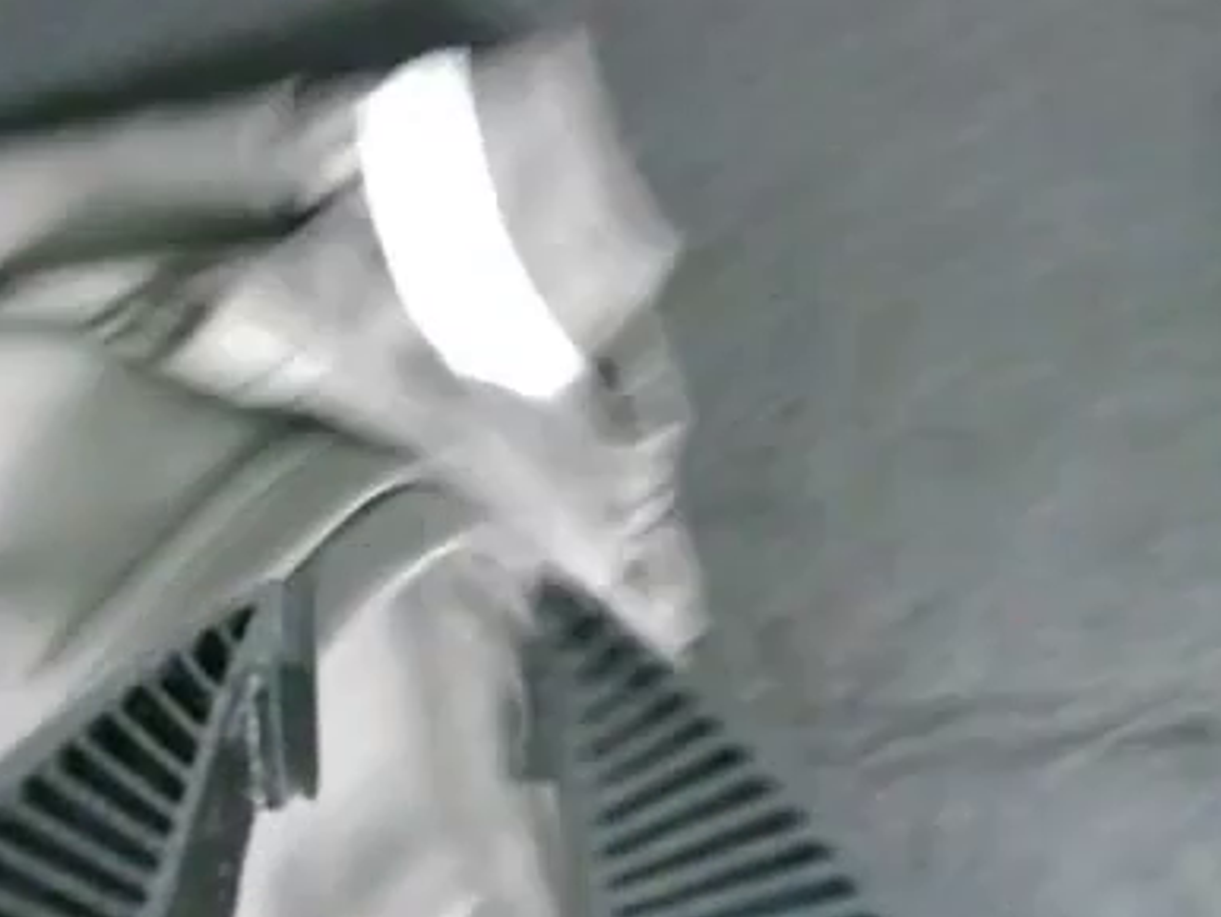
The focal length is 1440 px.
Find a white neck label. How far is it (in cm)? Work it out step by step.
Location: (466, 226)
Edge pixels: (387, 267), (505, 221)
Size in the image = √((505 − 387)² + (267 − 221)²) = 127 px
True size ≈ 1.9 cm
Depth = focal length × true size / size in the image = 1440 × 1.9 / 127 = 21.5 cm
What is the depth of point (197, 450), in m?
0.22
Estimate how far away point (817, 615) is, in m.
0.23
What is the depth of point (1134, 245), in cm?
22.1
